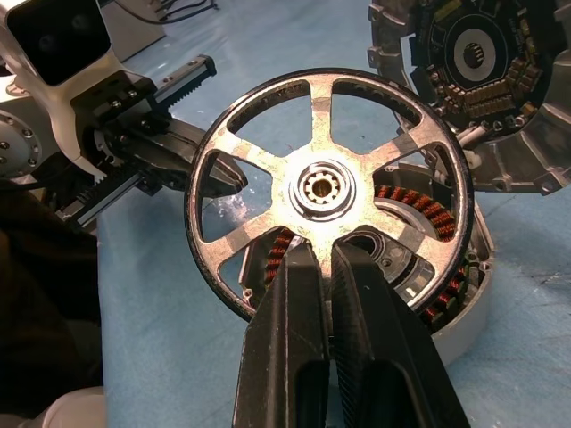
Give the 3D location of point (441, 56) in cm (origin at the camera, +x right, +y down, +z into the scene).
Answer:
(5.2, -5.1, 11.4)

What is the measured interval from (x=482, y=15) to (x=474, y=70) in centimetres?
1.5

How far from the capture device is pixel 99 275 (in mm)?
242

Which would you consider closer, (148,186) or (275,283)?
(275,283)

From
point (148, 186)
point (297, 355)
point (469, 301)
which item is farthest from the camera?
point (148, 186)

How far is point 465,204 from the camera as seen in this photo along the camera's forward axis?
0.304 feet

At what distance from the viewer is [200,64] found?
0.21 m

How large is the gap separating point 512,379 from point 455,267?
57mm

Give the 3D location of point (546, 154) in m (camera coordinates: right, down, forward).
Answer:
(0.071, -0.016, 0.094)

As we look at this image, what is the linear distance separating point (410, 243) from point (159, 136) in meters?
0.14

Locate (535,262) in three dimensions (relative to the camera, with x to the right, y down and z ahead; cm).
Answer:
(9.9, 1.9, 13.6)

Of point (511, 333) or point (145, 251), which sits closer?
point (511, 333)

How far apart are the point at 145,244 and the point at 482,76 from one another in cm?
21.2

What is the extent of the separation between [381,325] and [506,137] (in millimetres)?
75

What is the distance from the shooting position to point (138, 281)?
0.22 meters

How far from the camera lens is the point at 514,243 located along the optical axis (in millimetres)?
145

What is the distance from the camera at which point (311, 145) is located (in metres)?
0.10

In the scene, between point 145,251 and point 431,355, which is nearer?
point 431,355

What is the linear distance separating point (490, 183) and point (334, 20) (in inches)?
13.35

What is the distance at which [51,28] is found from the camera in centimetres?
15.7

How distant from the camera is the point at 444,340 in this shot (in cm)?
10.8

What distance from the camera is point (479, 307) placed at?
10.9cm

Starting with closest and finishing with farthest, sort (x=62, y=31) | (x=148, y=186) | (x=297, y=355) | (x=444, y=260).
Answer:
(x=297, y=355)
(x=444, y=260)
(x=62, y=31)
(x=148, y=186)
